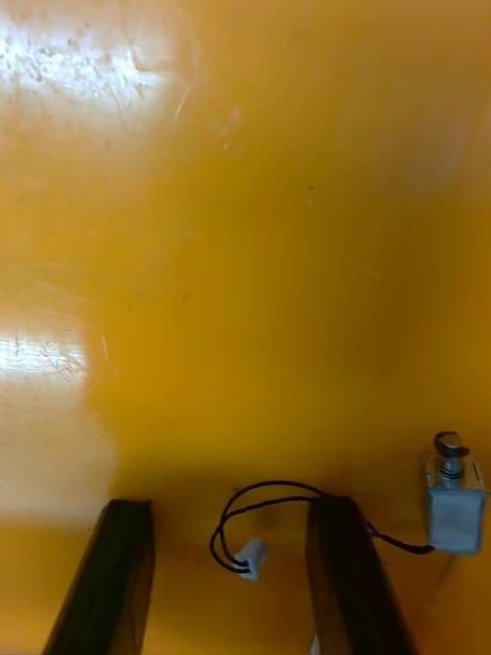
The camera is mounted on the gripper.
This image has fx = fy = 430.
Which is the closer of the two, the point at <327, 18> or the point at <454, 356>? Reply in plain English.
The point at <327, 18> is nearer.

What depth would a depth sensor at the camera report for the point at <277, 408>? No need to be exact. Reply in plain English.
I'd say 91 mm.

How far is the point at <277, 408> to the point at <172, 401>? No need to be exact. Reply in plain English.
22 mm

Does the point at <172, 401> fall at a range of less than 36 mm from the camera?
nope

